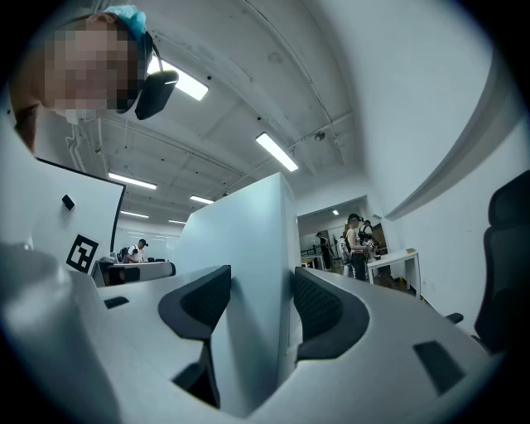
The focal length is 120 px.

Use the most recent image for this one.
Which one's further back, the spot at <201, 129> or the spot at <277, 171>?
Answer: the spot at <277, 171>
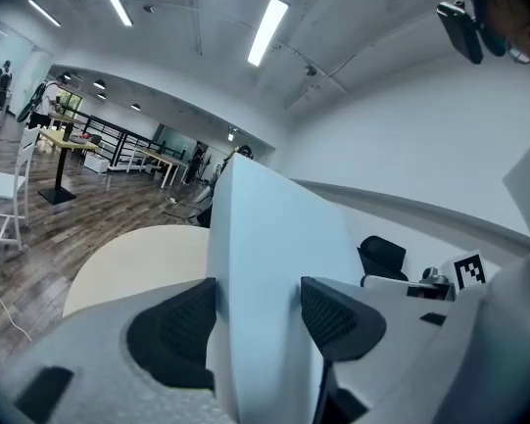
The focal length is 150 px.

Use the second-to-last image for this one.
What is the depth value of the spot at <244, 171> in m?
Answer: approx. 3.36 m
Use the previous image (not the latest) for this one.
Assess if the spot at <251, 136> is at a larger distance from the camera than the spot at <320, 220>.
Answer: no
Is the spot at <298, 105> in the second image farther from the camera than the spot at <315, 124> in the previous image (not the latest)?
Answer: yes
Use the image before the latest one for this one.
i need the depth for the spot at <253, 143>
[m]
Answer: approx. 2.55 m
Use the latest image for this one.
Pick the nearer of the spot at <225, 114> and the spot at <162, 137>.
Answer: the spot at <225, 114>
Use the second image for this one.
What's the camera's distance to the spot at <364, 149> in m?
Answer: approx. 1.29 m
